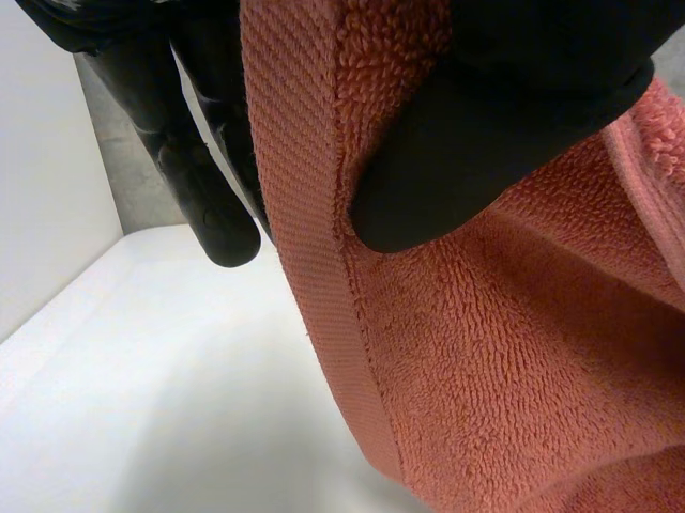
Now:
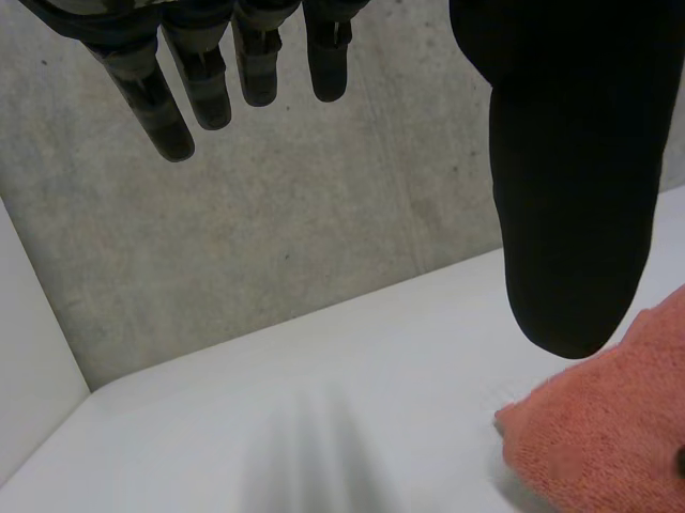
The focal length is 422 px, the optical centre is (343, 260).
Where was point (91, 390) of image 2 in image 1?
[124, 233]
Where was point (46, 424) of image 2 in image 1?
[86, 253]
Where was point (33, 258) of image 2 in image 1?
[83, 81]
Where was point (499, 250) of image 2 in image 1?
hidden
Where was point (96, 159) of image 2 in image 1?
out of view
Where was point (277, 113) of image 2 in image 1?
out of view
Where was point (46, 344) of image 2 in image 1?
[89, 176]
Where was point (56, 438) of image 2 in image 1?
[96, 268]
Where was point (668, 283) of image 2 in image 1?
out of view
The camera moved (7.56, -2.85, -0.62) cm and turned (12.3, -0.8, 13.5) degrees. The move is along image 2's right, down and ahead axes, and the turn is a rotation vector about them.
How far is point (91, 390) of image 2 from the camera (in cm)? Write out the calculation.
Same point in image 1: (124, 233)
Lens distortion: small
Corrected for the turn = (124, 233) rotated by (-12.3, 0.8, -13.5) degrees = (137, 376)
Parallax in x = 137 − 91 = 46 px
Pixels from centre = 137 − 343 = -206 px
Depth = (focal length × move right − pixels from centre × move ahead) / parallax = (422 × 7.56 − (-206) × (-0.62)) / 46 = (3190.32 − 127.72) / 46 = 3062.6 / 46 = 66.6 cm
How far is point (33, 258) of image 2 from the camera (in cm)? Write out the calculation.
Same point in image 1: (83, 81)
Lens distortion: small
Corrected for the turn = (83, 81) rotated by (-12.3, 0.8, -13.5) degrees = (81, 240)
Parallax in x = 81 − 33 = 48 px
Pixels from centre = 81 − 343 = -262 px
Depth = (focal length × move right − pixels from centre × move ahead) / parallax = (422 × 7.56 − (-262) × (-0.62)) / 48 = (3190.32 − 162.44) / 48 = 3027.88 / 48 = 63.1 cm
